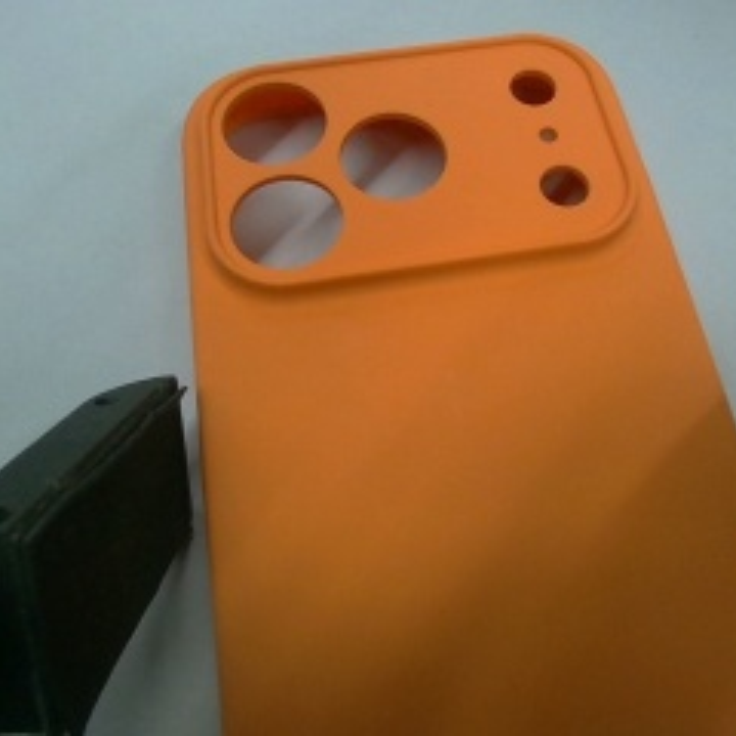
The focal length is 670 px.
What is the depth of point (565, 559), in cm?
7.8
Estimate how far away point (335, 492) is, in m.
0.081
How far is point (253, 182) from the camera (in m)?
0.095
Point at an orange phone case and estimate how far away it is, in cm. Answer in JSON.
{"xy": [443, 415], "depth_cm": 8.4}
